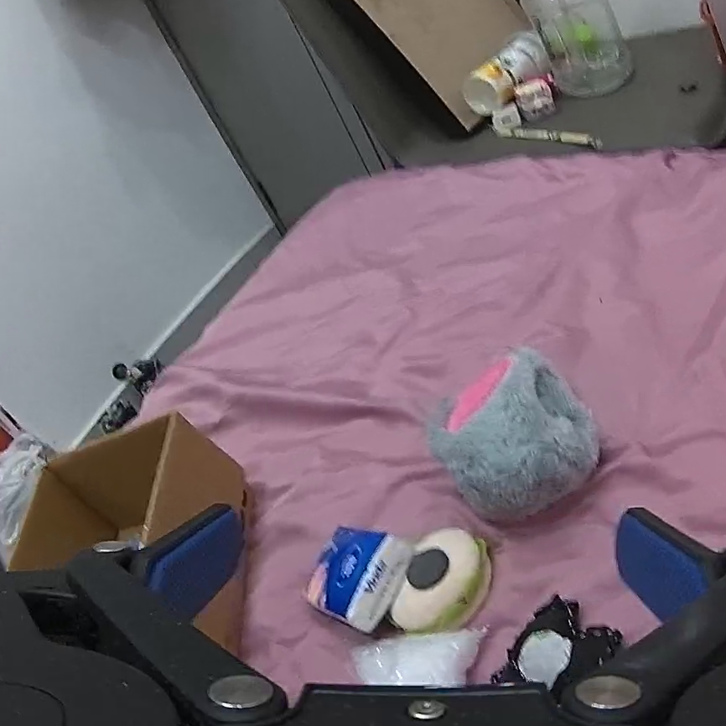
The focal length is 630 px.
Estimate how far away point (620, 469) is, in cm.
32.3
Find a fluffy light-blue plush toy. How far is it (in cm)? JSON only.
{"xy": [518, 443], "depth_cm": 29.5}
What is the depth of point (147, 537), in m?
0.32
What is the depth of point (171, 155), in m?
1.52
